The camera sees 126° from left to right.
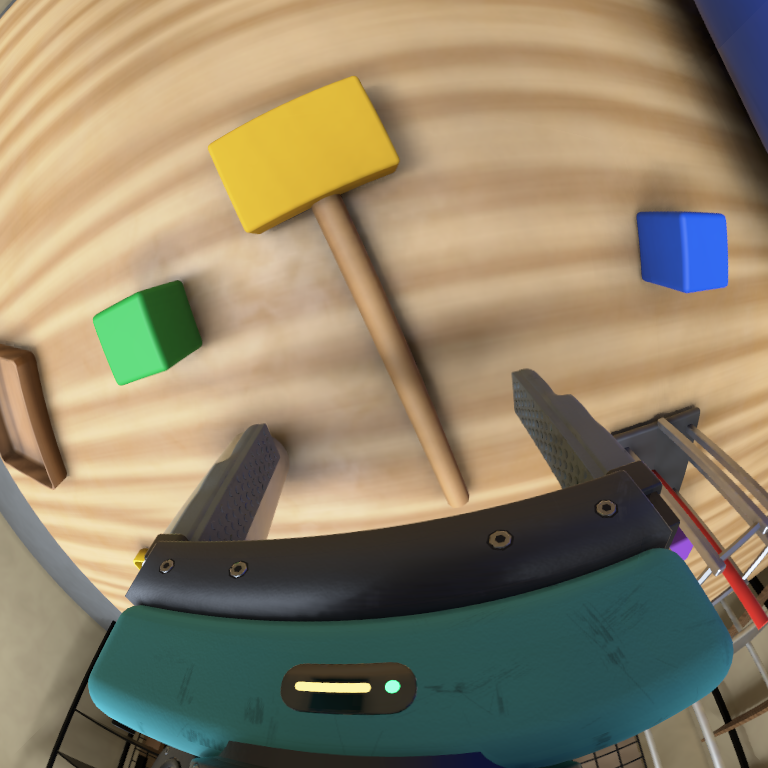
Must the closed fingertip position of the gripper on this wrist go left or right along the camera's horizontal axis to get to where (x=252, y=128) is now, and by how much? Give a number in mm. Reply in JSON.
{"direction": "left", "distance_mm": 71}

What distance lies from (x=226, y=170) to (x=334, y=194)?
61 mm

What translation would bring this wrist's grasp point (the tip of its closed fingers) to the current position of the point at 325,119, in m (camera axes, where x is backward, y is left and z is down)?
(0.009, 0.032, -0.151)

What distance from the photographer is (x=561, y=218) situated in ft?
0.602

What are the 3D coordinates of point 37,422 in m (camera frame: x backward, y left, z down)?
(-0.232, 0.356, 0.040)

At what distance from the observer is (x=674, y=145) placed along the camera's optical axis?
0.493ft

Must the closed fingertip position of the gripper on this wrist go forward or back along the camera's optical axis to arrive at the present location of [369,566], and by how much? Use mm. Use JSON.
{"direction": "back", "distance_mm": 97}

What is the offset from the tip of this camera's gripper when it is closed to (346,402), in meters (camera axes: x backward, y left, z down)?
(-0.085, 0.028, -0.002)

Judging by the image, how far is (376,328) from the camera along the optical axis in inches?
7.83

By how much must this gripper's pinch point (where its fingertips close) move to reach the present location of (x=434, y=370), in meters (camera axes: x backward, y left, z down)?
(-0.075, -0.031, -0.024)

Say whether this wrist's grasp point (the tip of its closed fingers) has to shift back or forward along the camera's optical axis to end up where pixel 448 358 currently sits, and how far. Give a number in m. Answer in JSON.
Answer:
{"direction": "forward", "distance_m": 0.071}

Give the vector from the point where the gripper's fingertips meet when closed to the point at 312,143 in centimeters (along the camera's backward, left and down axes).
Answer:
(0.5, 3.9, -13.8)

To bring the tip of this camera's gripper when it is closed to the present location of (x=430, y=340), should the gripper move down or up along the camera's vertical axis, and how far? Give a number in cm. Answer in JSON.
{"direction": "up", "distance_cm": 4.2}

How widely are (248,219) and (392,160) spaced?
80 mm

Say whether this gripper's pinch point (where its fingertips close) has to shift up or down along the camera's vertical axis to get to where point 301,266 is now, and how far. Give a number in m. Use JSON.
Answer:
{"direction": "up", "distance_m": 0.086}

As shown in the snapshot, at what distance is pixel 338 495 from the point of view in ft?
0.889

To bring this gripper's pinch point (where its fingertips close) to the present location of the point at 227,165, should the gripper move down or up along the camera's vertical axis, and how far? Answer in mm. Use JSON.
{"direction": "up", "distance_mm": 130}

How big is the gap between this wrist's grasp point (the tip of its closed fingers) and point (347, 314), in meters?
0.087

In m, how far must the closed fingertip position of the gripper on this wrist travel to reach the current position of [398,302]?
0.087

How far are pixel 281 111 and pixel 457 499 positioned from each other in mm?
276
